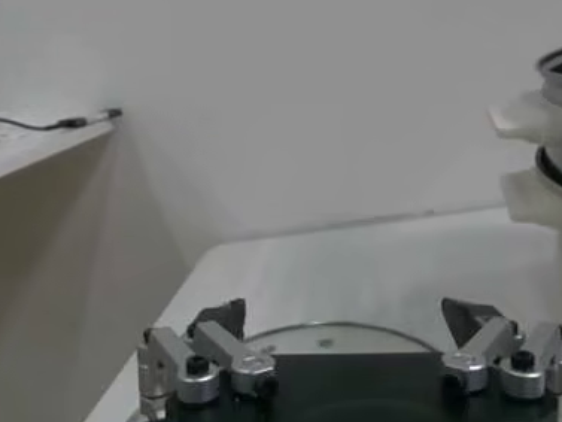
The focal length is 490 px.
What's the distance from my viewpoint to pixel 36,146 (inches)? Round it.
23 inches

distance from camera to pixel 64,81 (inches)? Round it.
29 inches

Measure the straight-line distance from pixel 64,81 to pixel 206,267. (Unit: inches) Round it.
14 inches

Is the camera closer to pixel 206,267 than to pixel 136,252?
yes

How much distance separates the camera from pixel 512,51 (inches)? Round it.
23 inches

